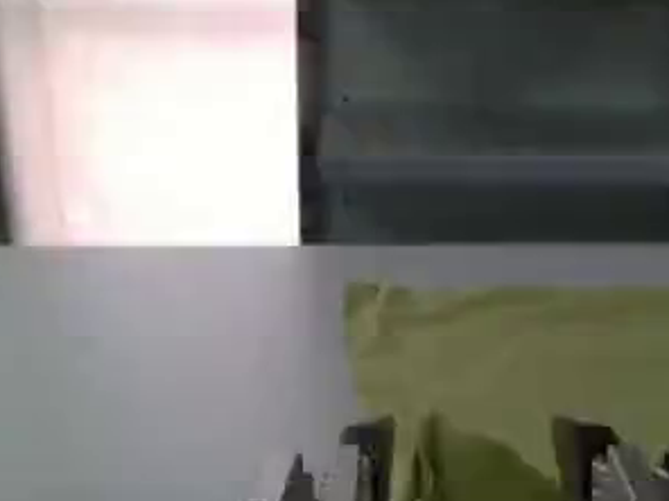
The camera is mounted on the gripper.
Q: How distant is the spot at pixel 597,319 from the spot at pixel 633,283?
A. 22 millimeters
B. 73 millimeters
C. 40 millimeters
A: B. 73 millimeters
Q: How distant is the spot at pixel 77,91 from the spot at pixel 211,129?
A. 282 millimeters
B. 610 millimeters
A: A. 282 millimeters
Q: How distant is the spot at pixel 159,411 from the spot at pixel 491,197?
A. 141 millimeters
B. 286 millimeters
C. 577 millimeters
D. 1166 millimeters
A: D. 1166 millimeters
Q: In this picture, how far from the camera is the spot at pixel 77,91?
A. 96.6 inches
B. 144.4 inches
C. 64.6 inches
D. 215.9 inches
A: C. 64.6 inches
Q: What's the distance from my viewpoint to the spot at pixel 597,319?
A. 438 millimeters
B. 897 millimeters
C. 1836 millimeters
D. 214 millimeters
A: A. 438 millimeters
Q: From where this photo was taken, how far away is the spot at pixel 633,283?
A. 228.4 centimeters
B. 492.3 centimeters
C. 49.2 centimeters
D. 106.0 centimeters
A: C. 49.2 centimeters
